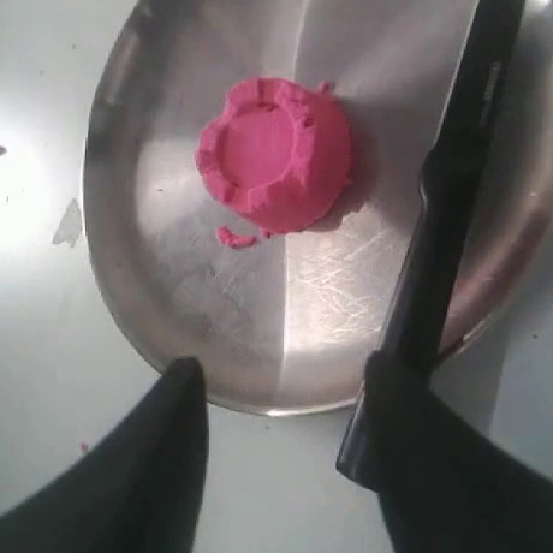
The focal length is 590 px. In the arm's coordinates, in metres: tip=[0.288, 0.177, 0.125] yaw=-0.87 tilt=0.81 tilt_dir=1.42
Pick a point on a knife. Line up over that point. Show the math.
Knife: at (447, 223)
Going straight down, the gripper lands at: (453, 405)
Gap right in the picture ≈ 0.009 m
Gap up in the picture ≈ 0.064 m
Picture right, in the arm's axes = (cos(yaw), sin(yaw)) = (cos(-0.87), sin(-0.87)) = (0.645, -0.764)
Picture up, in the arm's axes = (-sin(yaw), cos(yaw)) = (0.764, 0.645)
Move = gap right × picture right + gap up × picture up = 0.009 × (0.645, -0.764) + 0.064 × (0.764, 0.645) = (0.055, 0.034) m
Goal = tip + move = (0.288, 0.177) + (0.055, 0.034) = (0.343, 0.211) m
Distance to move = √(0.055² + 0.034²) = 0.065 m
Lined up before moving (within 0.02 m)? 0.065 ≥ 0.02, so no
